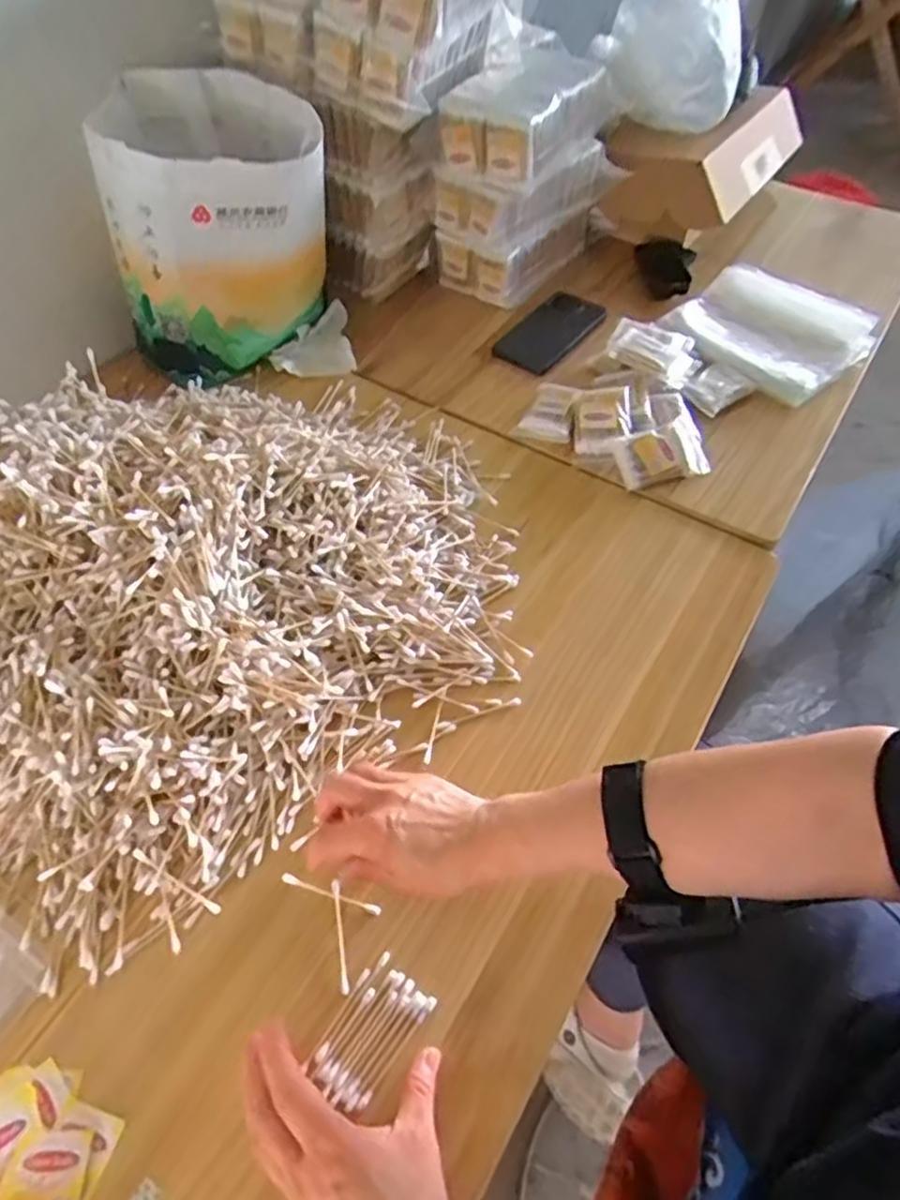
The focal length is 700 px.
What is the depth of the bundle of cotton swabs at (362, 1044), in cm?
45.5
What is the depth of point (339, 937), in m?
0.487
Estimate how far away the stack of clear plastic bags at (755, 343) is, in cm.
89.4
